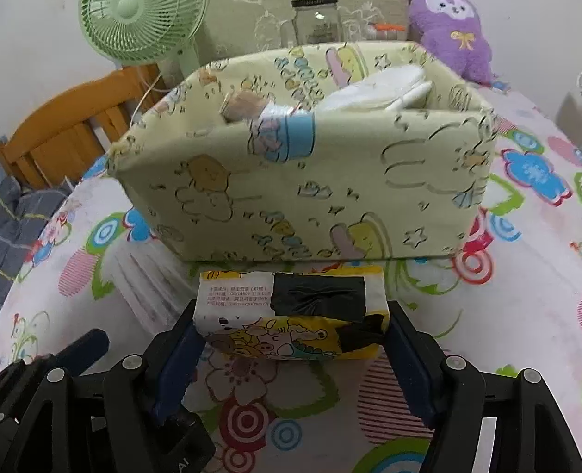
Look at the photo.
How much distance separates the camera from pixel (302,320)?
1) 3.8 in 2) 2.2 in
Answer:
1
From the camera's point of view, is pixel (141,239) or pixel (195,359) farther away?
1) pixel (141,239) 2) pixel (195,359)
Answer:
1
Between pixel (195,359) and pixel (141,239), how far is it?
1) 4.0 in 2) 2.3 in 3) 6.8 in 4) 1.3 in
Answer:
3
